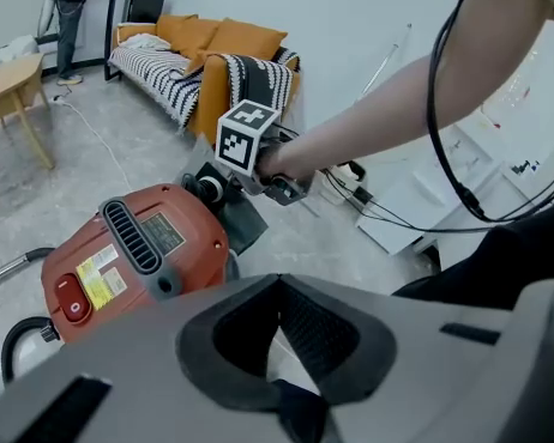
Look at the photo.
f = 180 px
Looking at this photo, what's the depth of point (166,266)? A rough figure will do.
17 centimeters
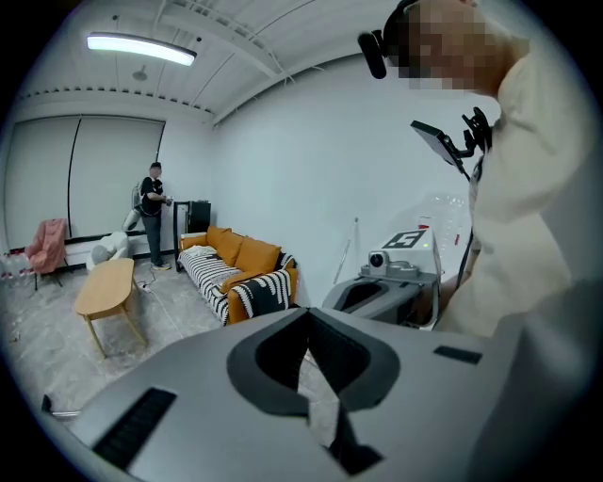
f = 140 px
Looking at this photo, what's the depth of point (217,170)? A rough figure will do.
227 centimeters
